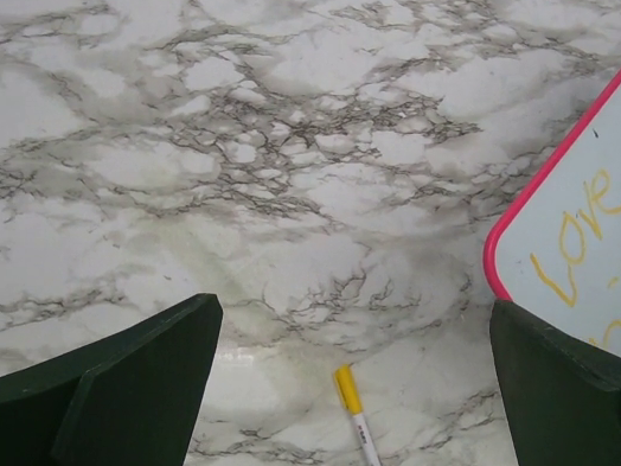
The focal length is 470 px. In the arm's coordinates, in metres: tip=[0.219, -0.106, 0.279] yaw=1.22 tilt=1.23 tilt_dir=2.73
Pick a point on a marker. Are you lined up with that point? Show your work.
Marker: at (344, 377)
Spot straight below the gripper: (307, 382)
Offset right in the picture: about 0.032 m
Offset up in the picture: about 0.004 m
Picture right, in the arm's axes = (cos(yaw), sin(yaw)) = (cos(1.22), sin(1.22)) = (0.344, 0.939)
Picture up, in the arm's axes = (-sin(yaw), cos(yaw)) = (-0.939, 0.344)
Move = offset right * picture right + offset up * picture up = 0.032 * (0.344, 0.939) + 0.004 * (-0.939, 0.344) = (0.007, 0.031) m
Target = tip + move = (0.219, -0.106) + (0.007, 0.031) = (0.226, -0.075) m
Distance to move = sqrt(0.007^2 + 0.031^2) = 0.032 m
Lined up (within 0.02 m)? 0.032 >= 0.02, so no
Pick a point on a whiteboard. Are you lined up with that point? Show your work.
Whiteboard: at (620, 247)
Spot straight below the gripper: (307, 382)
Offset right in the picture: about 0.218 m
Offset up in the picture: about 0.087 m
Picture right, in the arm's axes = (cos(yaw), sin(yaw)) = (cos(1.22), sin(1.22)) = (0.344, 0.939)
Picture up, in the arm's axes = (-sin(yaw), cos(yaw)) = (-0.939, 0.344)
Move = offset right * picture right + offset up * picture up = 0.218 * (0.344, 0.939) + 0.087 * (-0.939, 0.344) = (-0.007, 0.235) m
Target = tip + move = (0.219, -0.106) + (-0.007, 0.235) = (0.212, 0.129) m
Distance to move = sqrt((-0.007)^2 + 0.235^2) = 0.235 m
Lined up (within 0.02 m)? 0.235 >= 0.02, so no
